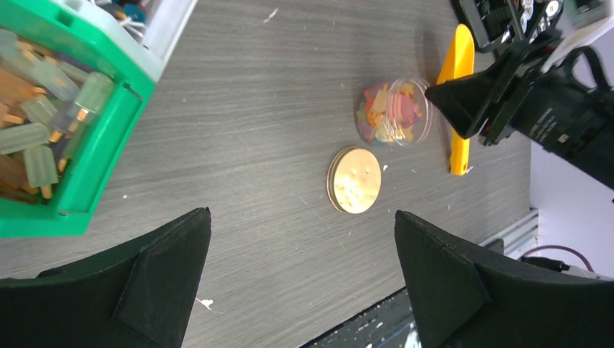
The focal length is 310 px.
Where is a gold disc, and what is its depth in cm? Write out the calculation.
Pixel: (355, 173)
Opposite edges: (346, 211), (361, 148)
Apparent span = √((361 − 346)² + (211 − 148)²) = 65 px
Physical span ≈ 8.1 cm
Depth = focal length × physical span / apparent span = 310 × 8.1 / 65 = 38.6 cm
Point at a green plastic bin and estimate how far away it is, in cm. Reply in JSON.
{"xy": [48, 23], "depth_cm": 16.4}
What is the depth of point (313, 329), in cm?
38.5
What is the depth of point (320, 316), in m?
0.39
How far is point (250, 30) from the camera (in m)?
0.30
